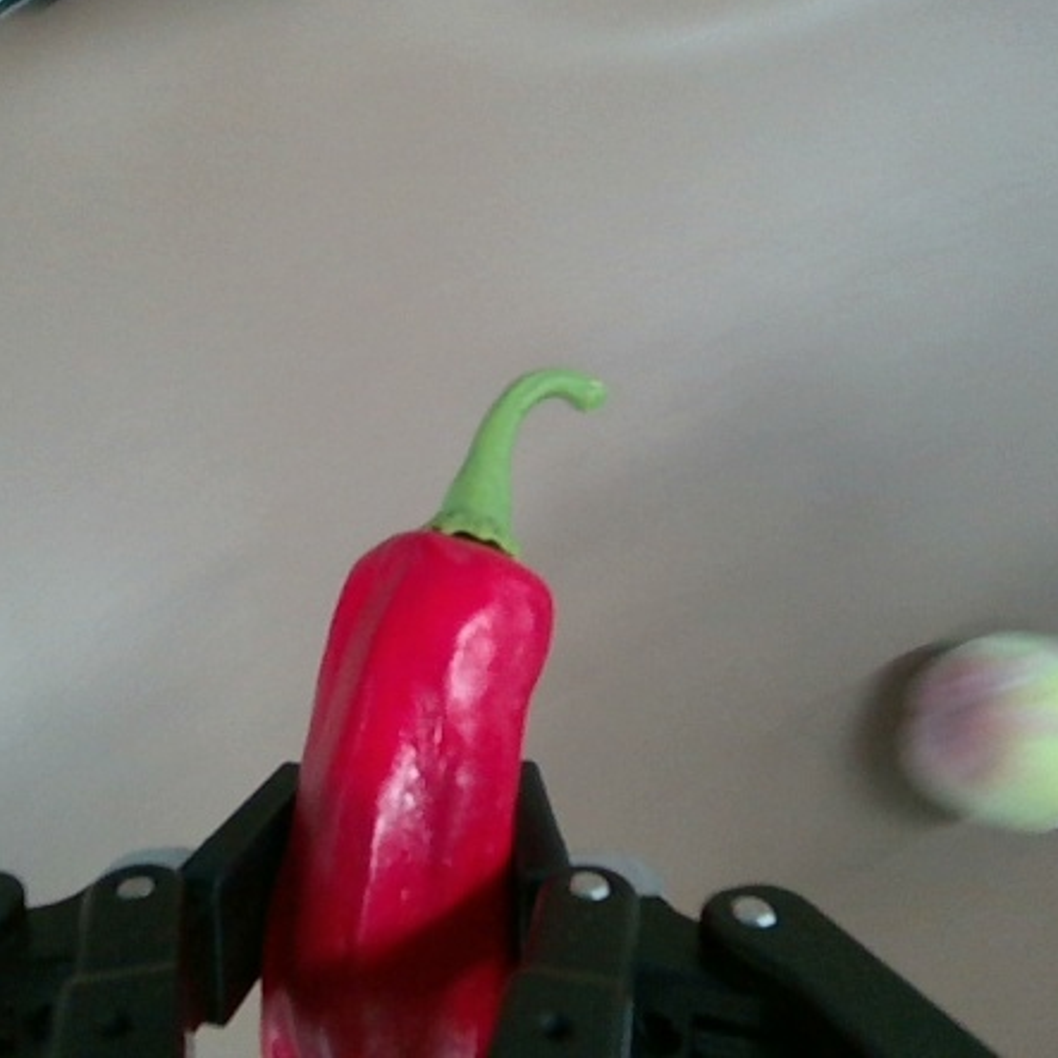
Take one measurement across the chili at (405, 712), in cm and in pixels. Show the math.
Actual size ≈ 3.0 cm
Endpoints: (316, 699), (523, 731)
Size in pixels = √((523 - 316)² + (731 - 699)²) = 209 px
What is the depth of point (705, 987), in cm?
10.5
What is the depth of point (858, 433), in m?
0.42
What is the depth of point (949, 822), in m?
0.43
